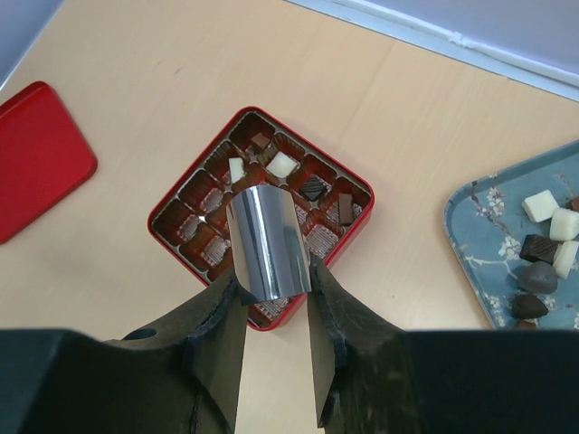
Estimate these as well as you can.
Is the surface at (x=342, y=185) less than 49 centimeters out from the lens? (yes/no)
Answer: Yes.
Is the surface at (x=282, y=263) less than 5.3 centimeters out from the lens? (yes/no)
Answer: No.
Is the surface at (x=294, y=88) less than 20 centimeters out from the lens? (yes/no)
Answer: No.
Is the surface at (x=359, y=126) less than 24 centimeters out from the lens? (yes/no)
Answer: No.
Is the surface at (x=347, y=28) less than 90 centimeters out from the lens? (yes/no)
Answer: Yes.
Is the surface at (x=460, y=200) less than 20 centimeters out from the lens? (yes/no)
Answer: No.
